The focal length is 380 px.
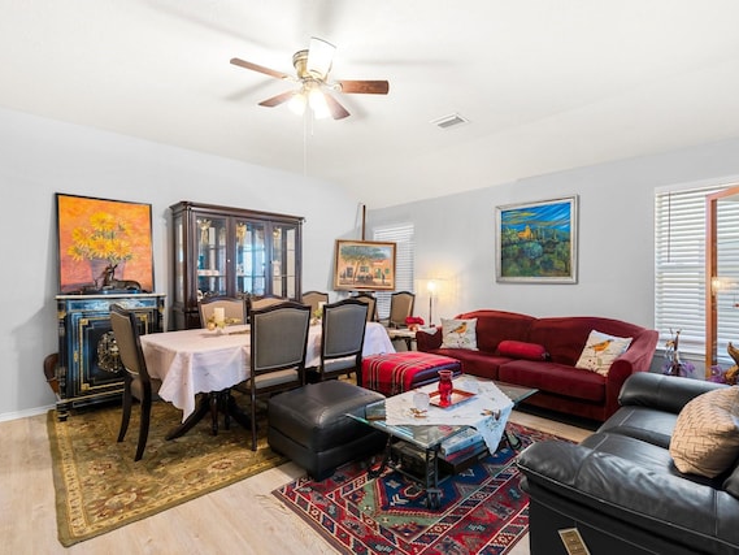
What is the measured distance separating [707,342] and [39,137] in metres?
6.27

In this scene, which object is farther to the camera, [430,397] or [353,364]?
[353,364]

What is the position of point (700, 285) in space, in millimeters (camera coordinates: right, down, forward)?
(3046, 72, 3371)

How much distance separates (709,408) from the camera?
5.11 ft

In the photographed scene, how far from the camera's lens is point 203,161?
4.73 meters

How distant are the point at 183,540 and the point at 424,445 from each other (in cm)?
126

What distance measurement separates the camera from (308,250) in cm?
582

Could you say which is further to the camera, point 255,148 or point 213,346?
point 255,148

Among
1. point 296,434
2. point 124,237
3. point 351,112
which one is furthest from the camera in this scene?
point 124,237

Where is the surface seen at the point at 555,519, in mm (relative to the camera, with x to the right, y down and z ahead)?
(691, 897, 1386)

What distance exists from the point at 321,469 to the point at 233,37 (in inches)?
109

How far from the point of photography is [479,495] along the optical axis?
221 cm

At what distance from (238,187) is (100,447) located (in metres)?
3.24

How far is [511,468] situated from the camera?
2515mm

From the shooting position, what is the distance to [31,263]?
12.1 ft

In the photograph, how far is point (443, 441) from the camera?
205 cm

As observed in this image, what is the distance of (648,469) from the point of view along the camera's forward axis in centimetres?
131

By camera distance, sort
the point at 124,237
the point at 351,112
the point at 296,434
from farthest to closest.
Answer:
1. the point at 124,237
2. the point at 351,112
3. the point at 296,434

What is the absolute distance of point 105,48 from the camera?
2.59m

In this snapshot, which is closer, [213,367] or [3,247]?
[213,367]

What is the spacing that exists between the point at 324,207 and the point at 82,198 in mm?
3011

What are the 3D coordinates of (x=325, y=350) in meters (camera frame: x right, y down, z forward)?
(-0.38, 0.63, 3.33)

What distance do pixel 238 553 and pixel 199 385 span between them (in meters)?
1.18
